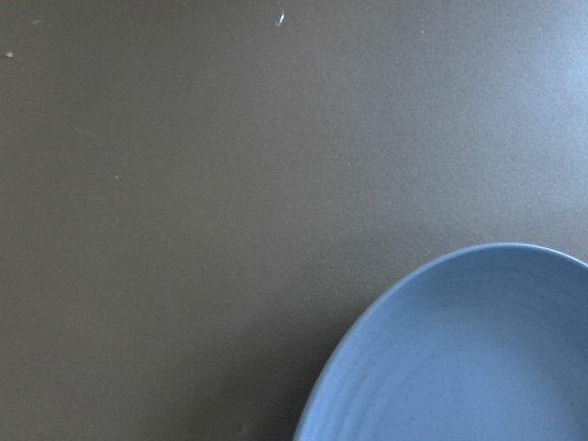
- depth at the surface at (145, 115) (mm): 181
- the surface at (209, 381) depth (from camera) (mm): 170
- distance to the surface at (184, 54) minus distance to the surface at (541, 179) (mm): -53
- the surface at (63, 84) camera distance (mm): 173
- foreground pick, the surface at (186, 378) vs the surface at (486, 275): surface at (186, 378)
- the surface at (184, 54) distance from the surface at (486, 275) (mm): 169
